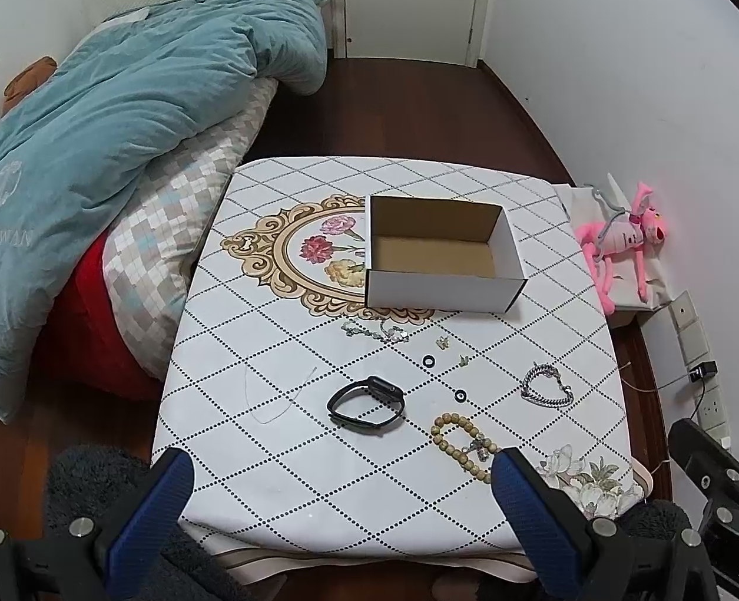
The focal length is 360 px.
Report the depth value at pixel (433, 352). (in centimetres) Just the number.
39.6

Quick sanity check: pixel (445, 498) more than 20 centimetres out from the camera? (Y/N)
Y

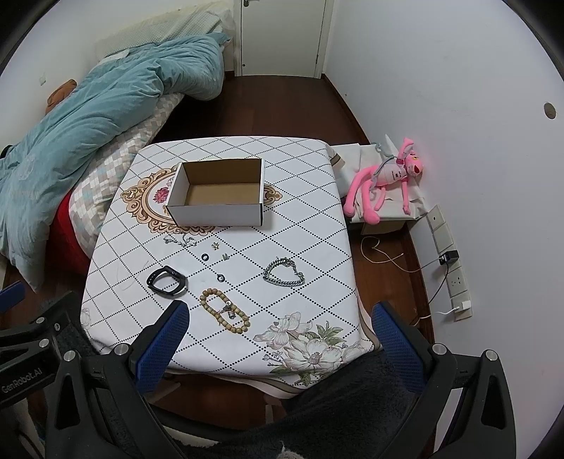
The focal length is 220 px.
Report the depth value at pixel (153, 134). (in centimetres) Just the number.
62.8

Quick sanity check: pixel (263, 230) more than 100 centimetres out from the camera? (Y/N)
N

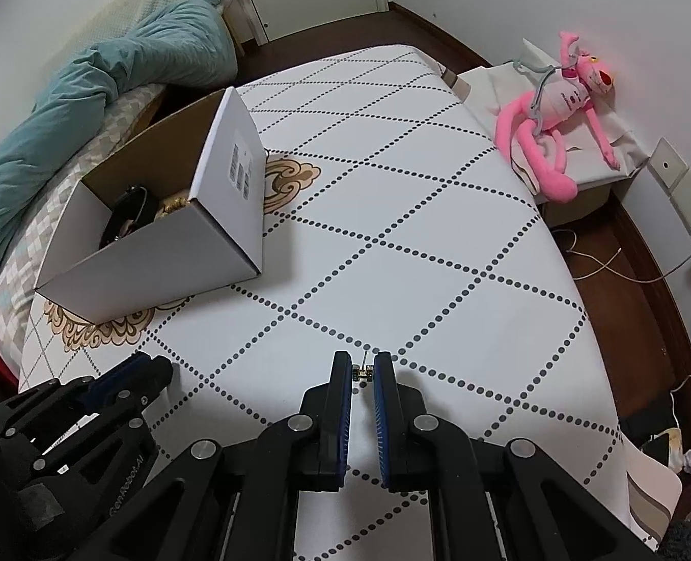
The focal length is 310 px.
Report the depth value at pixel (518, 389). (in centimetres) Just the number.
12.2

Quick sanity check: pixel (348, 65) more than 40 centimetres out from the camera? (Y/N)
N

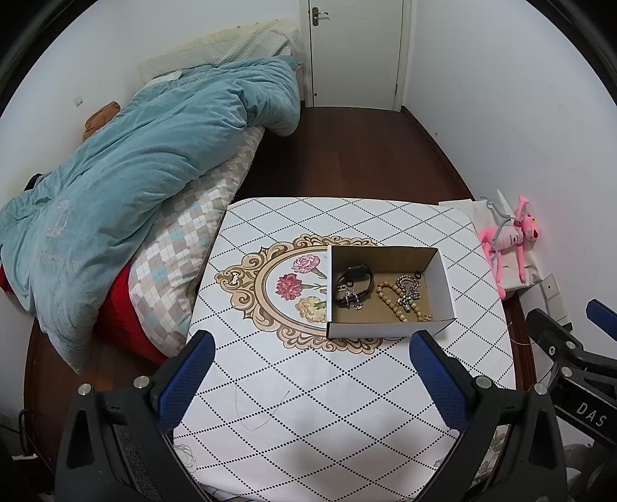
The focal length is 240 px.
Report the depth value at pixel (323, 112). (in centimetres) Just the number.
183.1

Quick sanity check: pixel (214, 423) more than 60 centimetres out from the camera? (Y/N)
N

